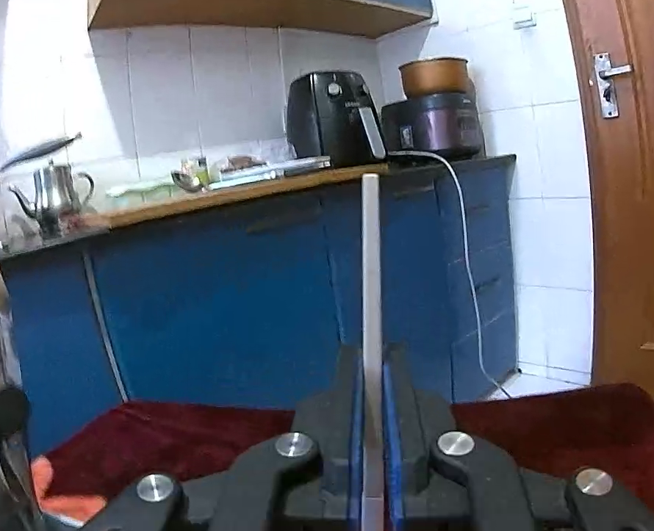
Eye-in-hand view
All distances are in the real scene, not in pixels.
Any idea how far pixel (260, 183) is from pixel (207, 504)?
Around 760 mm.

depth of pixel (207, 504)
Approximately 71 mm.

Does pixel (260, 183) appear deeper in the image than pixel (316, 133)?
no

